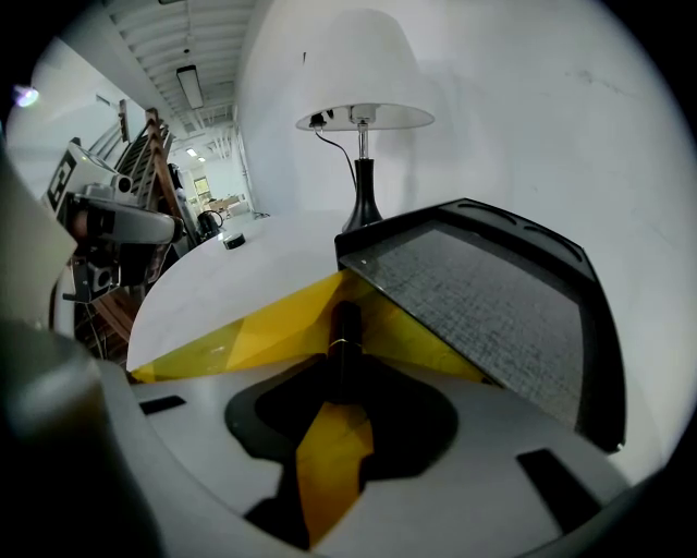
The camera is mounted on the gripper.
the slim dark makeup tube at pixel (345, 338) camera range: 4.4 inches.
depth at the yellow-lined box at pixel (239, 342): 4.3 inches.
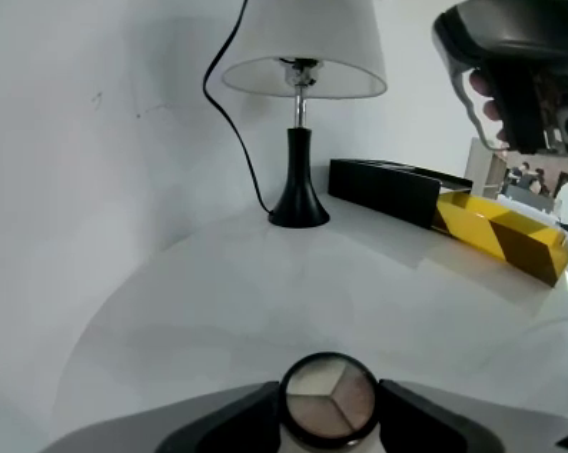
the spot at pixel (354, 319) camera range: 5.8 inches.
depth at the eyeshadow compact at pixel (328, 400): 2.7 inches.
